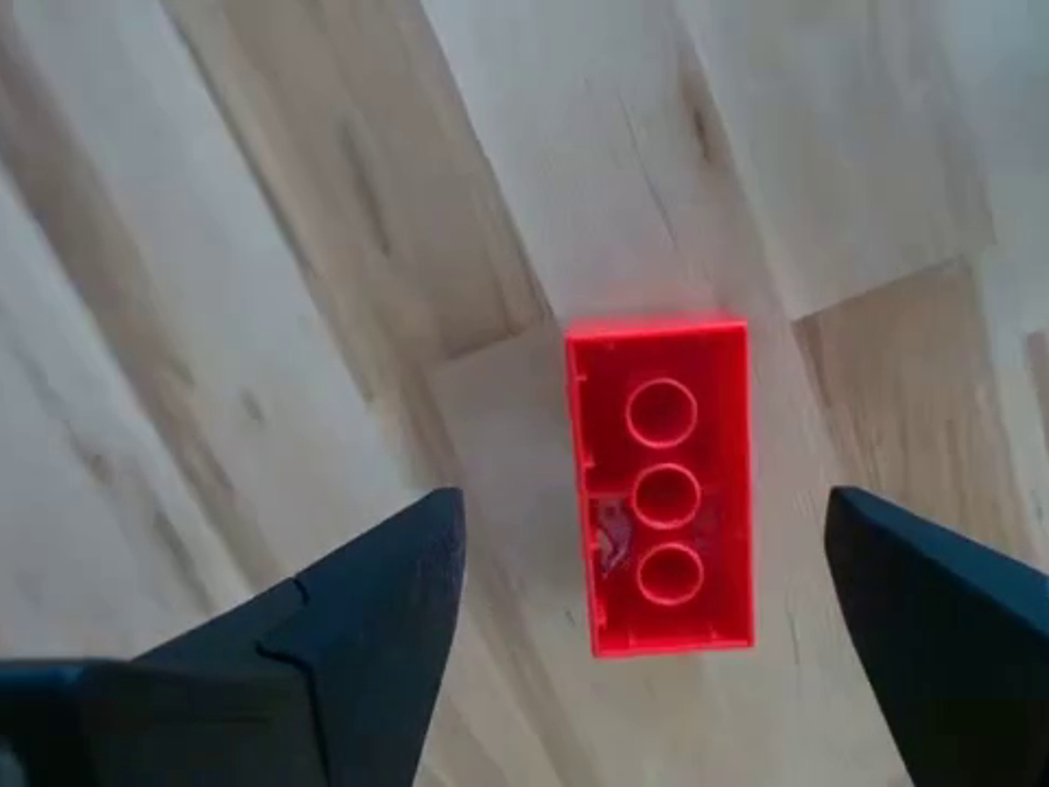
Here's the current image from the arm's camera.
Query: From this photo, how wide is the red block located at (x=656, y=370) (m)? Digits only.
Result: 0.031
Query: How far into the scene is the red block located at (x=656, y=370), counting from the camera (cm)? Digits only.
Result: 12.7
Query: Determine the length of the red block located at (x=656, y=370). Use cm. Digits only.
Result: 6.4
